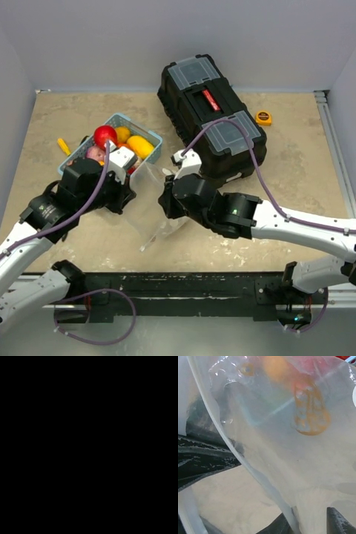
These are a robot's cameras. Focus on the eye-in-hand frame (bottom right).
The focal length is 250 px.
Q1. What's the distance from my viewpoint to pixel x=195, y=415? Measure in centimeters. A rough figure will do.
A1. 15 cm

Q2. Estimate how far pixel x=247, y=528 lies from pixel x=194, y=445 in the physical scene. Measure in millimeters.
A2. 292 mm

